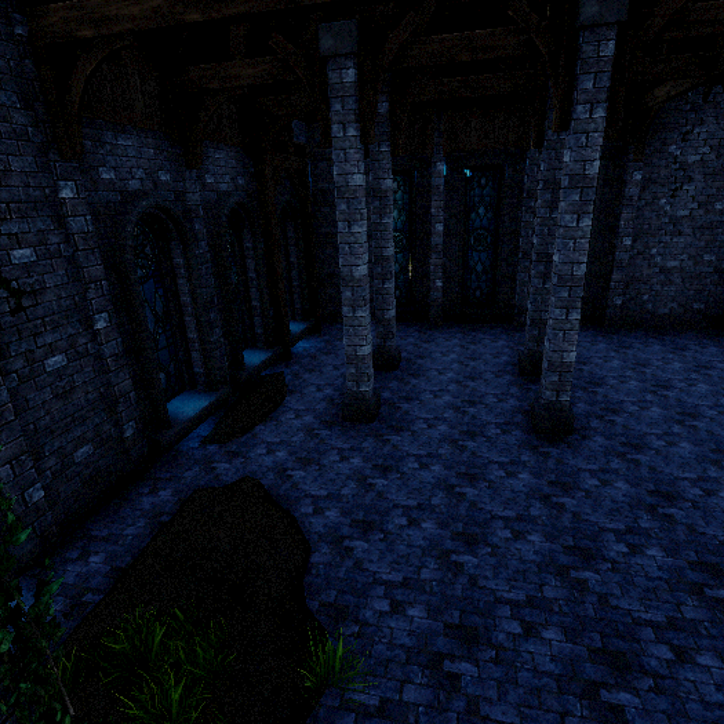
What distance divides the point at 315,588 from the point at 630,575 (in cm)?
398

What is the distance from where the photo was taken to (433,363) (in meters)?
12.8

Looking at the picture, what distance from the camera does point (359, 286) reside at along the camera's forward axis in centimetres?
866

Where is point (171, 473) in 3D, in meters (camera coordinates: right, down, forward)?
(-3.49, 2.06, 8.14)

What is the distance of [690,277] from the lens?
46.4ft

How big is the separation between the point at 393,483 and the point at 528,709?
3.75 meters

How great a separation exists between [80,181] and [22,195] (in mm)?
945

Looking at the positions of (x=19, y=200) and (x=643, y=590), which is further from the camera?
(x=19, y=200)

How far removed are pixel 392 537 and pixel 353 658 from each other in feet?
6.56

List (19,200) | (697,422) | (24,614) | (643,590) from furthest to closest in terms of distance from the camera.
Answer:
(697,422) → (19,200) → (643,590) → (24,614)

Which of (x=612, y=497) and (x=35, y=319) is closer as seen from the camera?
(x=35, y=319)

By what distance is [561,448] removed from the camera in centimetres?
829

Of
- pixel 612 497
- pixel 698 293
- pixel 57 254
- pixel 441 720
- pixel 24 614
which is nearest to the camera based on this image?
pixel 24 614

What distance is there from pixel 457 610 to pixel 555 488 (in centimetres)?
299

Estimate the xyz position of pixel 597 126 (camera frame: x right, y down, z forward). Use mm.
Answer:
(3717, -3705, 6917)

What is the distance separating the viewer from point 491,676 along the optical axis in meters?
4.45

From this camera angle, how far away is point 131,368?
7816mm

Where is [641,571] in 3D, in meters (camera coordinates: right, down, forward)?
(3.56, 2.67, 5.57)

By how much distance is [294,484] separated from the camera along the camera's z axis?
7649 millimetres

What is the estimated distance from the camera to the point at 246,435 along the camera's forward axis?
30.7 ft

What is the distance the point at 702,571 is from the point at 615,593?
1.27 meters

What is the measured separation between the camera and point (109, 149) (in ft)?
23.5

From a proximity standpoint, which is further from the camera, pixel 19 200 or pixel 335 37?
pixel 335 37
